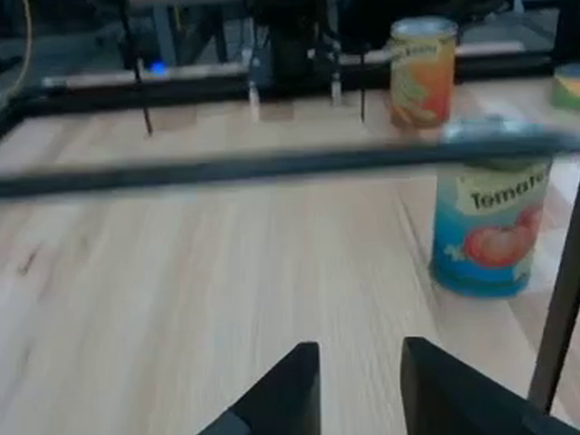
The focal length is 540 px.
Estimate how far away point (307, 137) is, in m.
0.59
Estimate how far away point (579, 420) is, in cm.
26.5
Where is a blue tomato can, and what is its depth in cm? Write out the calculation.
Location: (490, 190)
Edges: (433, 219), (538, 229)
Span in the image = √((538 − 433)² + (229 − 219)²) = 105 px
Physical span ≈ 6.2 cm
Depth = focal length × physical span ÷ span in the image = 540 × 6.2 ÷ 105 = 31.9 cm
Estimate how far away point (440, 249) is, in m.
0.35
